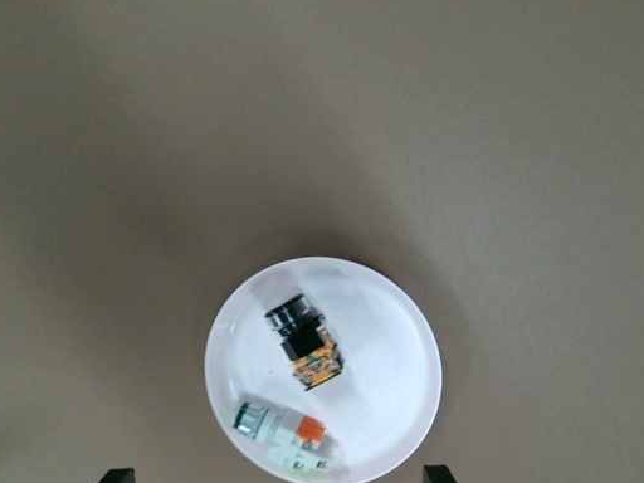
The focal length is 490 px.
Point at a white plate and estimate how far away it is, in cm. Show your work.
Position in the image: (376, 409)
Edges: (205, 372), (442, 372)
Apparent size = 442 - 205 = 237 px
Physical size ≈ 18.6 cm
Distance = focal length × physical size / apparent size = 490 × 18.6 / 237 = 38.5 cm
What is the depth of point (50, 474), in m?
0.46
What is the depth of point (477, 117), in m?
0.34
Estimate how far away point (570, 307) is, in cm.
35.1
